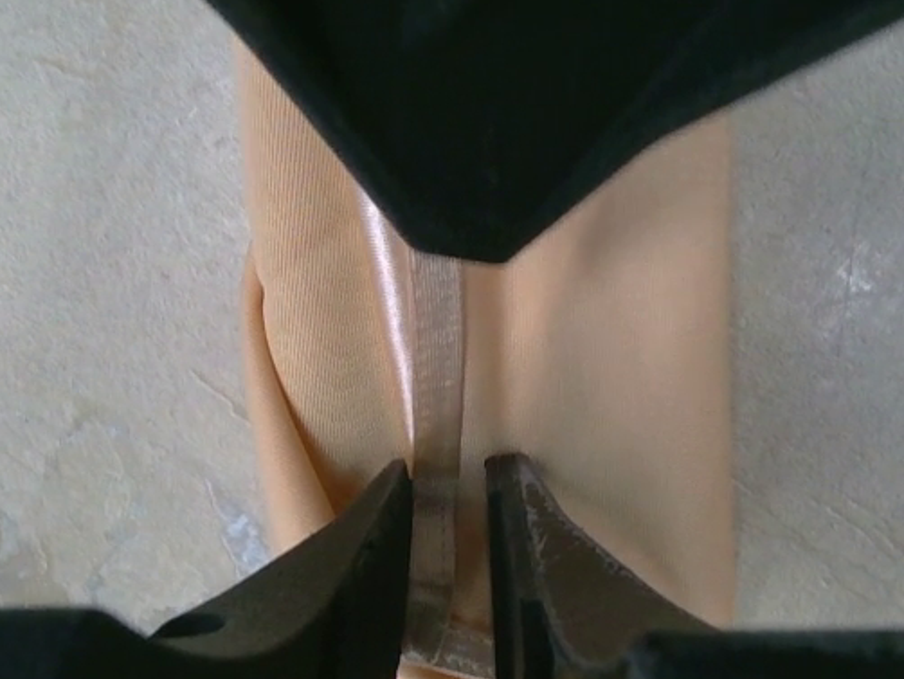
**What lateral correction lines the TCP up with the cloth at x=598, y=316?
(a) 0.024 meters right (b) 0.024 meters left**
(a) 0.024 meters right

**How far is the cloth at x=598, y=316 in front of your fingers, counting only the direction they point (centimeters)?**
1.1 centimeters

